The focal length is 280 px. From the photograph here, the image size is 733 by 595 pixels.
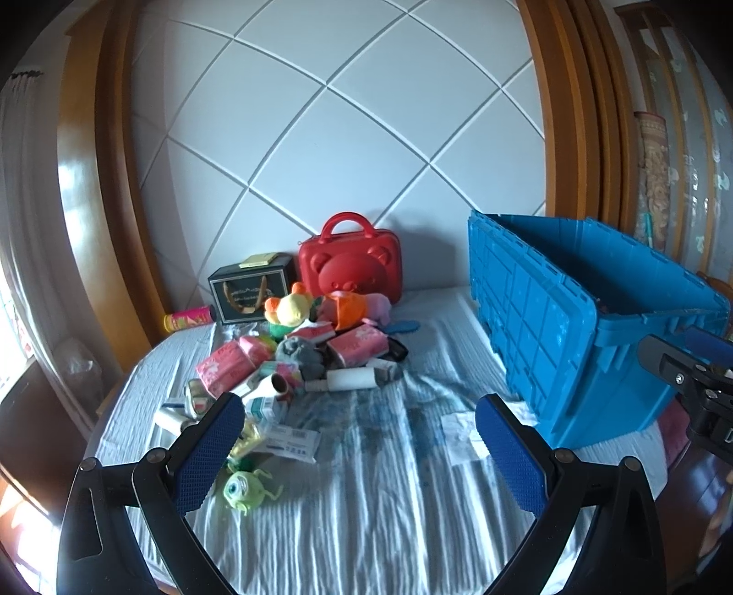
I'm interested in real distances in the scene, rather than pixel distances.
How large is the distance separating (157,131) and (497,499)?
1.374 m

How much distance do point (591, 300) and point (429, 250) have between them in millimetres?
758

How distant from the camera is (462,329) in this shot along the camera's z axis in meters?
0.728

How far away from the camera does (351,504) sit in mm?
353

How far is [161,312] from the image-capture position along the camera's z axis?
890 millimetres

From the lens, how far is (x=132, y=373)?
2.236ft

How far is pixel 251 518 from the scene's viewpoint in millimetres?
330

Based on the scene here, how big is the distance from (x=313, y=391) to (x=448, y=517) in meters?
0.373

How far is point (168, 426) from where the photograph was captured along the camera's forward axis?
46.4cm

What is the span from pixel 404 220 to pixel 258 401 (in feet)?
2.298

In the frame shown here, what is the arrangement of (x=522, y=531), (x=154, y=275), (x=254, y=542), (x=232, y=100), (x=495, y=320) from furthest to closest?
(x=154, y=275) → (x=232, y=100) → (x=495, y=320) → (x=254, y=542) → (x=522, y=531)

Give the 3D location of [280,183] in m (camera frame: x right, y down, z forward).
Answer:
(-0.260, -0.414, 0.813)

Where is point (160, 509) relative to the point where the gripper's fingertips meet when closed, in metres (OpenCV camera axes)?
(-0.050, 0.014, -0.087)

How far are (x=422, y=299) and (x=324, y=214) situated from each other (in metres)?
0.421

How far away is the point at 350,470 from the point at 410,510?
0.121 m

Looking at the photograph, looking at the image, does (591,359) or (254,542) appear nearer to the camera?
(591,359)

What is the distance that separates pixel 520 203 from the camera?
33.42 inches

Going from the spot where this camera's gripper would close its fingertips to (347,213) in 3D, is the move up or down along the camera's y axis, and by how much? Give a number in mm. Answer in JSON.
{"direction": "up", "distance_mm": 316}

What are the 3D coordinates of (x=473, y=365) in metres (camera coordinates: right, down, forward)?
(0.252, 0.120, 0.596)

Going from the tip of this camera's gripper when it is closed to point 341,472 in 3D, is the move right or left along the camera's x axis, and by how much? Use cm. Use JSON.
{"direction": "left", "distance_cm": 3.2}

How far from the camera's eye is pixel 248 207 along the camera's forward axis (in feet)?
2.761

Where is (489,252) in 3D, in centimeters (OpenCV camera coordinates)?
(25.5, -12.1, 51.6)

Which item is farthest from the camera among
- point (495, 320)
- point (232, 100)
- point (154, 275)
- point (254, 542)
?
point (154, 275)

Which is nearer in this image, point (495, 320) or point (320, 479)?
point (320, 479)

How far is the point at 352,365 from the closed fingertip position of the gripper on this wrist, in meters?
0.483

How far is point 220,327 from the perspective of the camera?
88.5 centimetres

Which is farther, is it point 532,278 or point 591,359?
point 532,278
